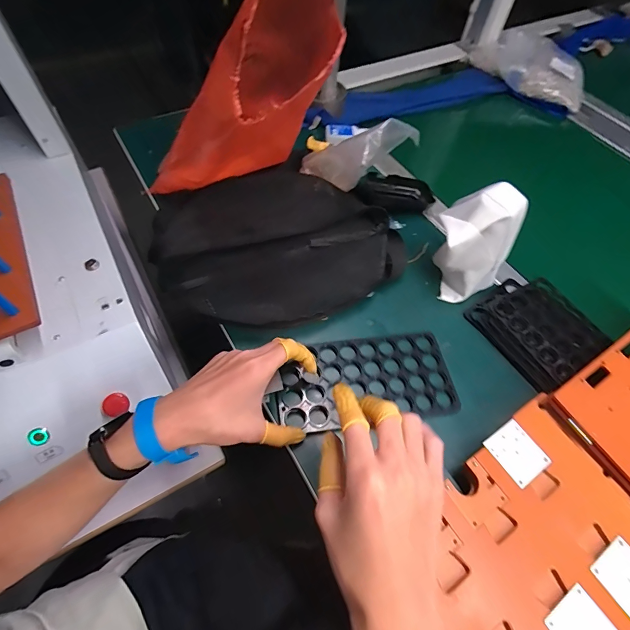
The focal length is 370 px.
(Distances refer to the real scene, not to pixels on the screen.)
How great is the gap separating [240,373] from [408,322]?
0.766 ft

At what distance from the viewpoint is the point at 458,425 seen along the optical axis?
39.3cm

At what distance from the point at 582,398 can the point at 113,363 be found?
51.6cm

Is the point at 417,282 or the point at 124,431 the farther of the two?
the point at 417,282

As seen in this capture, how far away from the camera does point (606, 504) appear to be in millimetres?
330

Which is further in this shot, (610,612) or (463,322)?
(463,322)

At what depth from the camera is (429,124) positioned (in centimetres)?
105.8

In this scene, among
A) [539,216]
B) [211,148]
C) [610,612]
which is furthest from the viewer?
[539,216]

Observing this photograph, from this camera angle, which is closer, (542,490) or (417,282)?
(542,490)

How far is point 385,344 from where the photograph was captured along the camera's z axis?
0.437 meters

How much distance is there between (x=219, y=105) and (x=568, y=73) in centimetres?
77.0

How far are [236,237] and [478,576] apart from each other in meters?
0.424

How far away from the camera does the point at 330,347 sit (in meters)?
0.434

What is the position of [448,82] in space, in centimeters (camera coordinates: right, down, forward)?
(28.9, -50.5, 79.9)

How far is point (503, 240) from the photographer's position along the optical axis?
0.424 m

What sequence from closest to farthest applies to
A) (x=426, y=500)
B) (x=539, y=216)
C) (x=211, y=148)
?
(x=426, y=500) → (x=211, y=148) → (x=539, y=216)

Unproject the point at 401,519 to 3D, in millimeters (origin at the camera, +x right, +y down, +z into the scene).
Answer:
(54, 128, 230)

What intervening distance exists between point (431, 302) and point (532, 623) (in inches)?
12.64

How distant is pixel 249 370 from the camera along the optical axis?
1.092 ft

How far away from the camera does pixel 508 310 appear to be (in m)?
0.445

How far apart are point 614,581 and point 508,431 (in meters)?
0.130

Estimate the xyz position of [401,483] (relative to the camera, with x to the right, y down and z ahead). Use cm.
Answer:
(5.6, 10.8, 23.6)

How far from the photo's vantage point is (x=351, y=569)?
228mm
